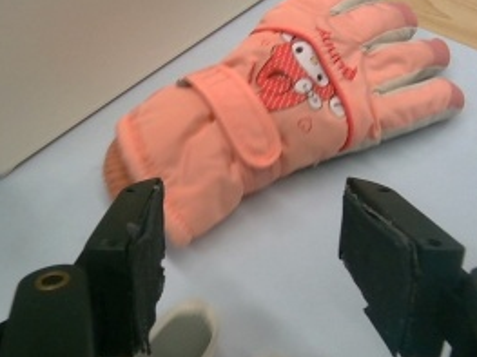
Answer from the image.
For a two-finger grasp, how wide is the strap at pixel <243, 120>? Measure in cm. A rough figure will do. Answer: around 2 cm
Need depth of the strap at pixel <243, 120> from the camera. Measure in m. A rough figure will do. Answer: around 0.19 m
